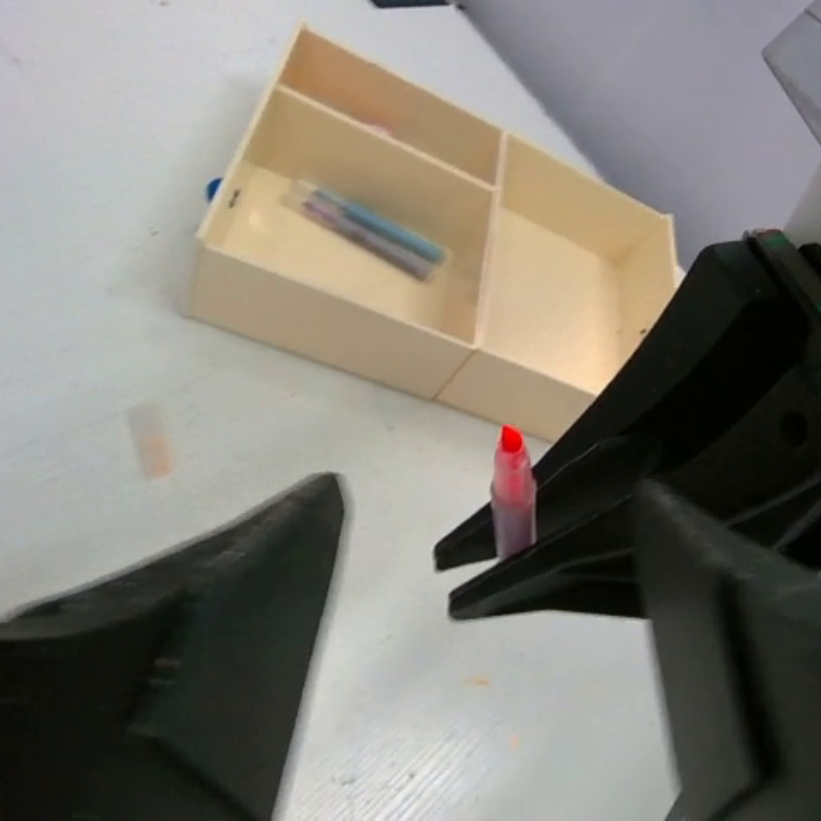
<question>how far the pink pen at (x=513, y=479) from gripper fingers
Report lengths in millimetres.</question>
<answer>The fingertips are 7 mm from the pink pen at (x=513, y=479).</answer>
